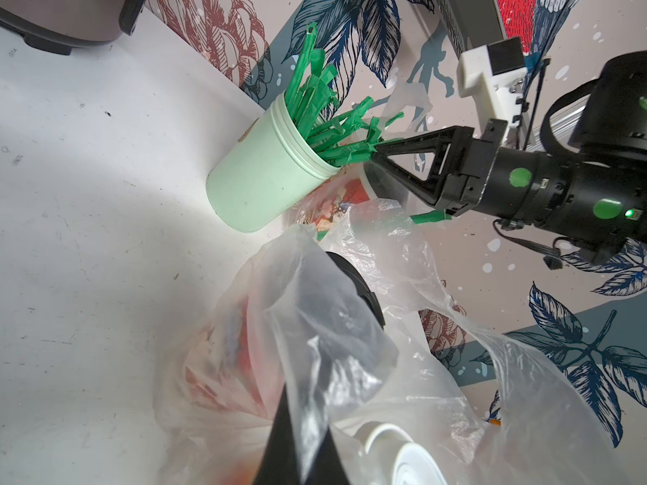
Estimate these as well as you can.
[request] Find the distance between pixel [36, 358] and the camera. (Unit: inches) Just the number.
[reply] 6.7
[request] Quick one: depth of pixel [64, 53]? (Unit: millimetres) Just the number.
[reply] 266
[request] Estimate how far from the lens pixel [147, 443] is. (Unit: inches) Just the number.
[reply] 8.0
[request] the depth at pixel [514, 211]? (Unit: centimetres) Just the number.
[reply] 24.9
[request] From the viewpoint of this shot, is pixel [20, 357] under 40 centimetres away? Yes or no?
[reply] yes
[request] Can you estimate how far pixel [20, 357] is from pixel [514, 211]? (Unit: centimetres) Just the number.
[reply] 38.7
